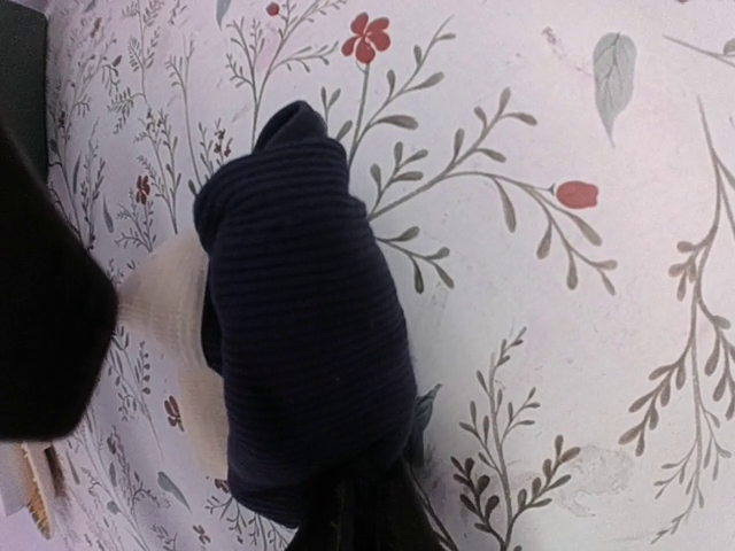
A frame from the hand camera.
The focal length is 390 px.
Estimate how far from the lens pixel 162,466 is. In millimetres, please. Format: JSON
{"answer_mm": 165}
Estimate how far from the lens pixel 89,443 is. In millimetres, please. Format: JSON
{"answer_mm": 212}
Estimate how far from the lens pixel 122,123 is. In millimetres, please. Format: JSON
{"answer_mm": 174}
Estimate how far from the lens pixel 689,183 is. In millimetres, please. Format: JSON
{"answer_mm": 70}
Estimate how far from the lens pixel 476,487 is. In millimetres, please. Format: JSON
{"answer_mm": 96}
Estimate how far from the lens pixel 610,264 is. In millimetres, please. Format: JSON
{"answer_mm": 81}
